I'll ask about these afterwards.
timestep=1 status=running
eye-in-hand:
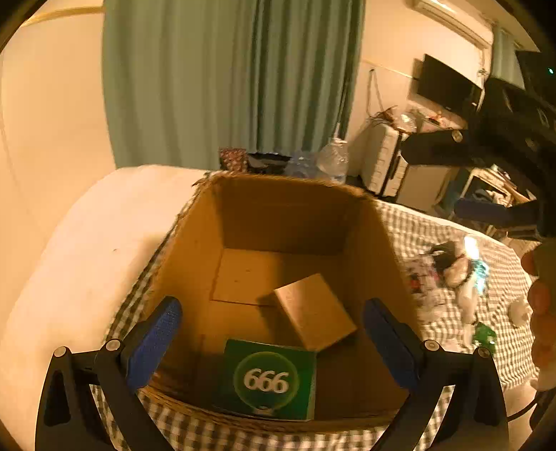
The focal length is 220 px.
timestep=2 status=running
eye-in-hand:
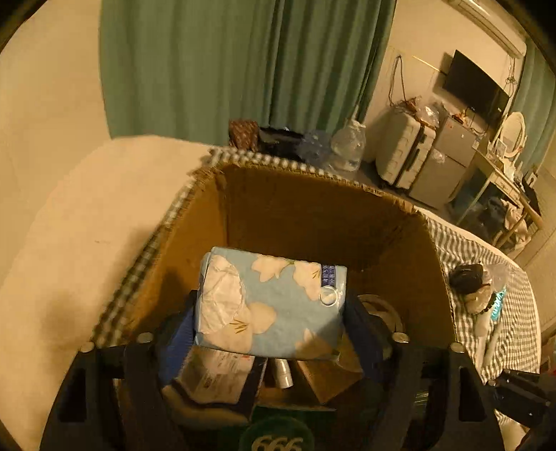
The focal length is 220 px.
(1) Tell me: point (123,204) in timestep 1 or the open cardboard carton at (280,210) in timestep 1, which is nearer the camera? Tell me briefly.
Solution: It's the open cardboard carton at (280,210) in timestep 1.
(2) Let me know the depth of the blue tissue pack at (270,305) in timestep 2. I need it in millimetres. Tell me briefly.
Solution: It's roughly 92 millimetres from the lens.
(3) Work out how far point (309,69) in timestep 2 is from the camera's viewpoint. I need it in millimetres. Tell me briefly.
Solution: 1481 millimetres.
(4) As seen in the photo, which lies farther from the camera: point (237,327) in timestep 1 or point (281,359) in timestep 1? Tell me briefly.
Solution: My answer is point (237,327) in timestep 1.
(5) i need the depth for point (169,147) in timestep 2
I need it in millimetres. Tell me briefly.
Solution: Estimated at 435 millimetres.
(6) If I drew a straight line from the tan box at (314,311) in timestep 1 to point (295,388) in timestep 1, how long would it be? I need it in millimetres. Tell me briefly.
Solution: Roughly 118 millimetres in a straight line.
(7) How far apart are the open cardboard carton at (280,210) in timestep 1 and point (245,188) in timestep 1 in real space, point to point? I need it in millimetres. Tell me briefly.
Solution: 59 millimetres or so.
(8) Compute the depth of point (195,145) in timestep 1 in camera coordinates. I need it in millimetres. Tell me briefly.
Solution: It's about 1026 millimetres away.
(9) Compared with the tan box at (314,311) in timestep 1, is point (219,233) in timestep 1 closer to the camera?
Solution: no
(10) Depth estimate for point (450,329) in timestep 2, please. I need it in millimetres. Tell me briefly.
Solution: Somewhere near 119 millimetres.
